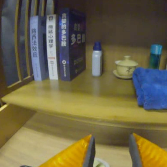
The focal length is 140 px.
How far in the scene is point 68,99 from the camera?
34.8cm

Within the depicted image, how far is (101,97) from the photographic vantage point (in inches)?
13.90

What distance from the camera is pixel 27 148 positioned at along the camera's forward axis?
324mm

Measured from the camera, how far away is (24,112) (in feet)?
1.392

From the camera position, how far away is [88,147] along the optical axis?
0.115 meters

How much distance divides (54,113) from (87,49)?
0.380 meters

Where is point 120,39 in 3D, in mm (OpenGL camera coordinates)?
(141, 202, -529)

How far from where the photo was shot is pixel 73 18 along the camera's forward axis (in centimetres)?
42.9

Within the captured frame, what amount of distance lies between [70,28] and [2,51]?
464mm

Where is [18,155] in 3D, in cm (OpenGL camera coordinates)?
(-17.8, -20.7, -29.5)

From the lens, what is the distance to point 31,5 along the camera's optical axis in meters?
0.423

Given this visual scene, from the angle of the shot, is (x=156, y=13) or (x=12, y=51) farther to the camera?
(x=12, y=51)

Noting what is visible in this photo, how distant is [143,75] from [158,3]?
1.196 ft

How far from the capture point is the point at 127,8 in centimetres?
46.8

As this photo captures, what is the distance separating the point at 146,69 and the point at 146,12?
28.7 centimetres

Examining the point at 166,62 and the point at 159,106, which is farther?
the point at 166,62

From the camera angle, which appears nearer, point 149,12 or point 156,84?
point 156,84
